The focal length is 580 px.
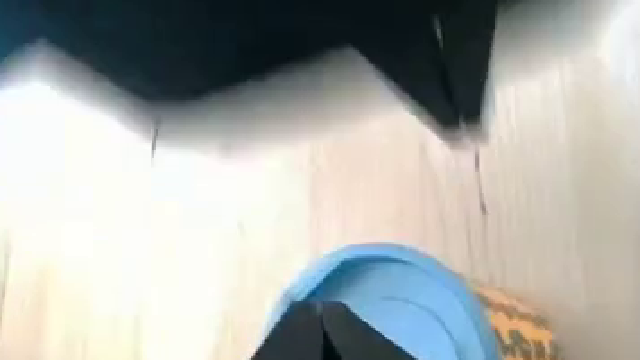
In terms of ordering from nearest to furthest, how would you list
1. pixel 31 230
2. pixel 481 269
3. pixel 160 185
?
pixel 481 269
pixel 160 185
pixel 31 230

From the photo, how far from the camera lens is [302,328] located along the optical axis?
90 millimetres

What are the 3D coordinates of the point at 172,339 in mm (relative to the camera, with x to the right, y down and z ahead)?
(-68, 73, 254)

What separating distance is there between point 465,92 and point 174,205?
18.1cm

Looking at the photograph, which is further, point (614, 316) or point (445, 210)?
point (445, 210)

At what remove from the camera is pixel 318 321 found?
93 mm

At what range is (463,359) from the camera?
0.117 m

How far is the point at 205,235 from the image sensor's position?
0.858ft

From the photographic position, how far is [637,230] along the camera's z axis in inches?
6.36

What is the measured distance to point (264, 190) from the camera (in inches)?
9.75

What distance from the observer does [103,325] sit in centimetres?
28.8

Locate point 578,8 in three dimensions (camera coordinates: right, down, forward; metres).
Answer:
(0.079, -0.053, 0.191)

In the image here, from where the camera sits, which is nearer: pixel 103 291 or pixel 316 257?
pixel 316 257

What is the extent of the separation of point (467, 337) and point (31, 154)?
367 mm

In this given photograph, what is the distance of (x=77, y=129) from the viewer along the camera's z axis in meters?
0.363

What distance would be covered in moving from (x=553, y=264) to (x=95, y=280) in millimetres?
233

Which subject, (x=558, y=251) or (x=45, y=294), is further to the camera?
(x=45, y=294)

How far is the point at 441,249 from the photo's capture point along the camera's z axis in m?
0.192

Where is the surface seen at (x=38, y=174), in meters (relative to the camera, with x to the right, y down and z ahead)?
(-0.193, -0.004, 0.380)

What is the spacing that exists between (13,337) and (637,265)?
34.1cm

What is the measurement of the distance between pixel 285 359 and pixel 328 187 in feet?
0.501

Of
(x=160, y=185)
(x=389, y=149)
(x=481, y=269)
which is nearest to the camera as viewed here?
(x=481, y=269)

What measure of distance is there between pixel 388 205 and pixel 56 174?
0.251 m
